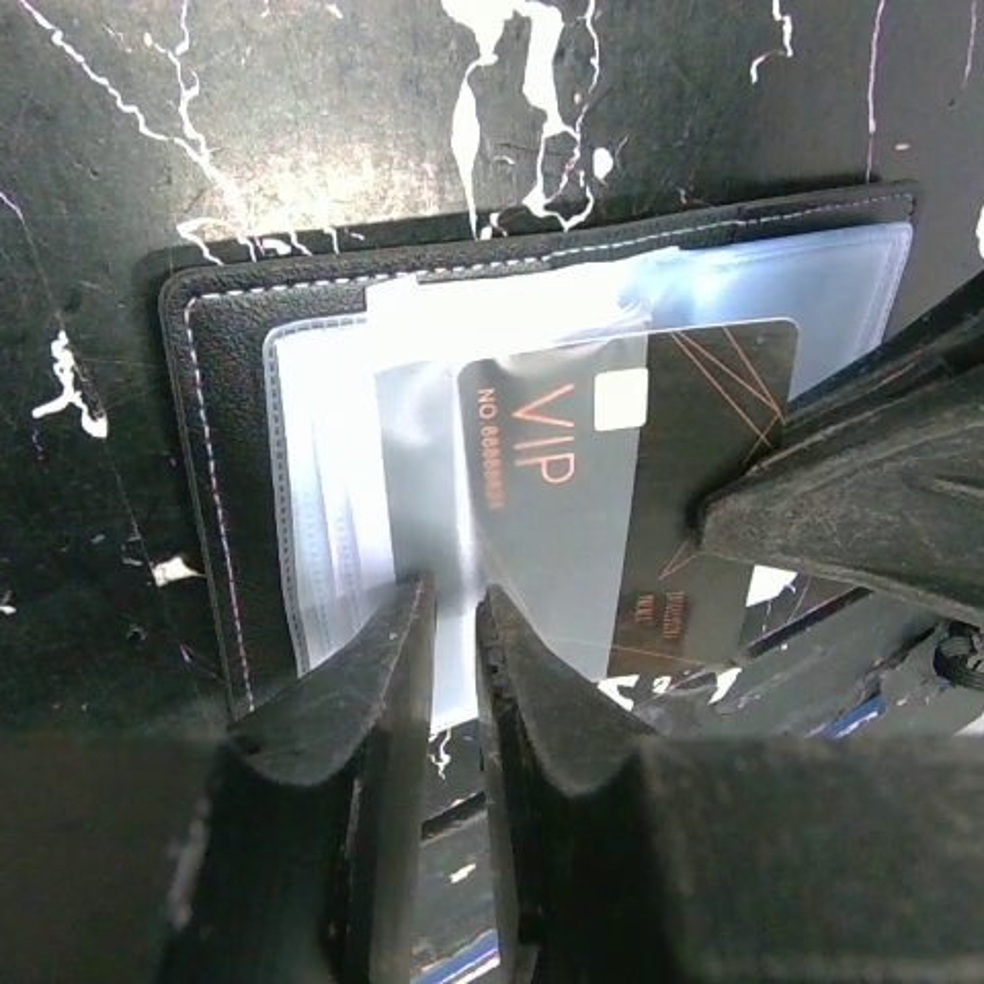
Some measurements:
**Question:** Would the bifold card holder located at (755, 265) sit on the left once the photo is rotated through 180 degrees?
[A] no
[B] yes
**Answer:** [B] yes

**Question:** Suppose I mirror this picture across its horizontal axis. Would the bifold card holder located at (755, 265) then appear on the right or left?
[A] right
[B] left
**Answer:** [A] right

